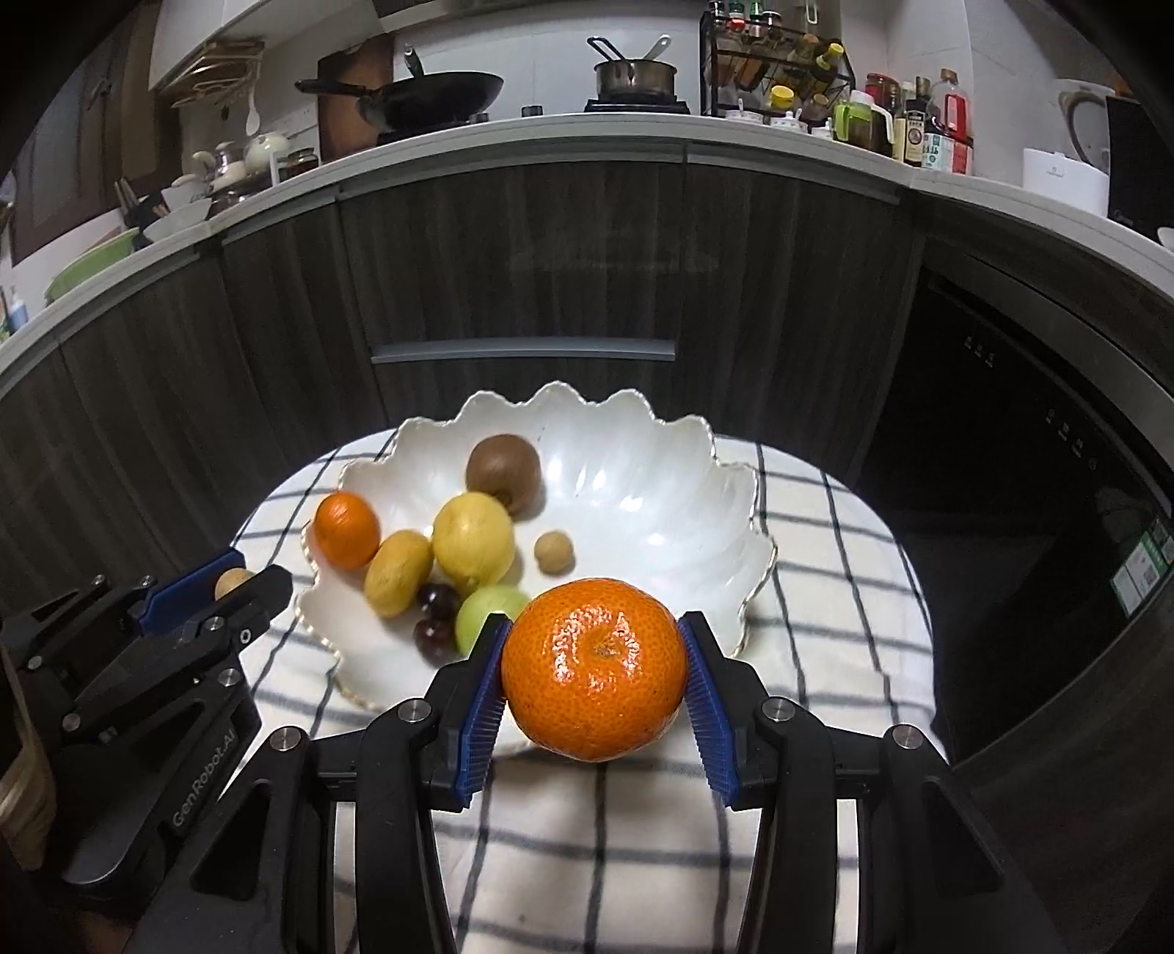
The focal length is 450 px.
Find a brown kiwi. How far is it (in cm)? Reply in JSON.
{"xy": [503, 468], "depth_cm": 31.3}
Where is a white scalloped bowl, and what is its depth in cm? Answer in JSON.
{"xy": [646, 501], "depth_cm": 33.5}
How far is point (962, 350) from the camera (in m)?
0.448
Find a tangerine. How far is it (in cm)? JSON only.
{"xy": [593, 657], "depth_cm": 9.2}
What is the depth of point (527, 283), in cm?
68.6
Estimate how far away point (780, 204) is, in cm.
53.8
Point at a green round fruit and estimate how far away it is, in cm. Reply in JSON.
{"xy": [486, 601], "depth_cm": 23.0}
